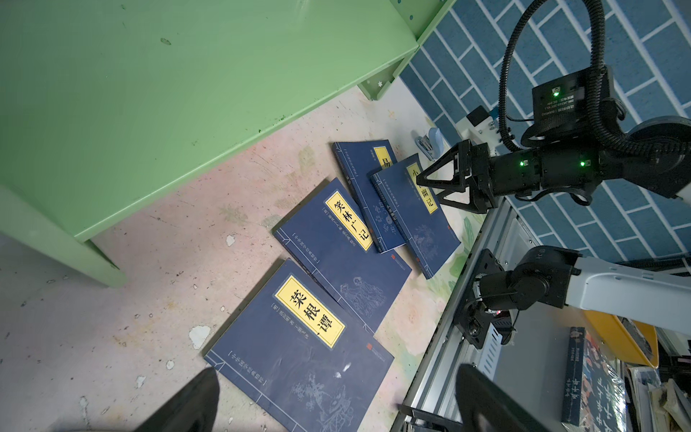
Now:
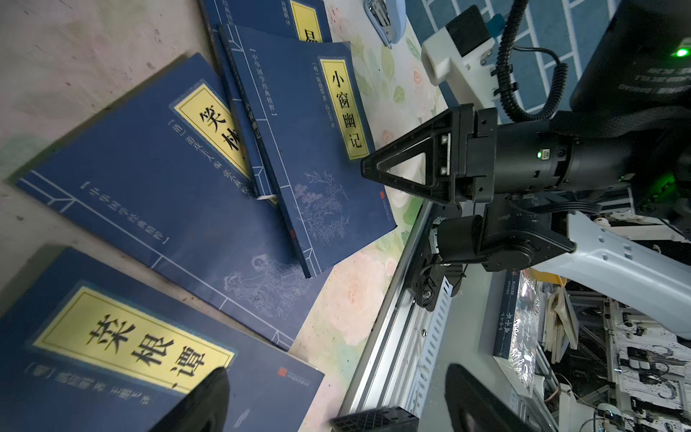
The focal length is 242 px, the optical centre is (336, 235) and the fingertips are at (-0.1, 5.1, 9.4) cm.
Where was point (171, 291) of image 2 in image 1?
[318, 286]
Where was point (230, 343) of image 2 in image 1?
[343, 320]
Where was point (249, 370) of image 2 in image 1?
[351, 338]
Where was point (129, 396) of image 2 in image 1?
[301, 331]
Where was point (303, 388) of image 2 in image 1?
[381, 362]
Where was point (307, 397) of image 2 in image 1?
[382, 370]
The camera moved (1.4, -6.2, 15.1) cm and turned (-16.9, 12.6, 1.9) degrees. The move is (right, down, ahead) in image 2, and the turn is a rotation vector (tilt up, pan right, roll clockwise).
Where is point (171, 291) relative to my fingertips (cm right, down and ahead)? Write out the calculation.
Same point in image 1: (318, 286)
Lens distortion: small
With the camera's turn undone = (318, 286) rotated by (16.9, -12.6, -1.9) degrees = (264, 216)
Parallax in x = 264 - 171 = 93 px
Pixels from centre = 264 - 336 = -72 px
Depth = (focal length * move right - pixels from centre * move ahead) / parallax = (242 * 1.4 - (-72) * 15.1) / 93 = (338.8 - (-1087.2)) / 93 = 1426 / 93 = 15.3 cm
Right of the camera ~ -10.4 cm
Down from the camera ~ 3.2 cm
From the fingertips = (right, down, depth) - fingertips = (-10.4, 3.2, 15.3) - (-0.1, 5.1, 9.4) = (-10.3, -1.9, 5.9) cm
Would the fingertips close on that exact spot? no
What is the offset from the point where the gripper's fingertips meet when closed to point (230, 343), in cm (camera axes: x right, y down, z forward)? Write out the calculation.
Same point in image 1: (343, 320)
Lens distortion: small
With the camera's turn undone = (343, 320) rotated by (16.9, -12.6, -1.9) degrees = (292, 246)
Parallax in y = 246 - 343 = -97 px
Pixels from centre = 246 - 235 = 11 px
Depth = (focal length * move down - pixels from centre * move ahead) / parallax = (242 * (-6.2) - 11 * 15.1) / (-97) = (-1500.4 - 166.1) / (-97) = -1666.5 / (-97) = 17.2 cm
Right of the camera ~ -7.5 cm
Down from the camera ~ 7.1 cm
From the fingertips = (right, down, depth) - fingertips = (-7.5, 7.1, 17.2) - (-0.1, 5.1, 9.4) = (-7.4, 2.0, 7.8) cm
Would the fingertips close on that exact spot? no
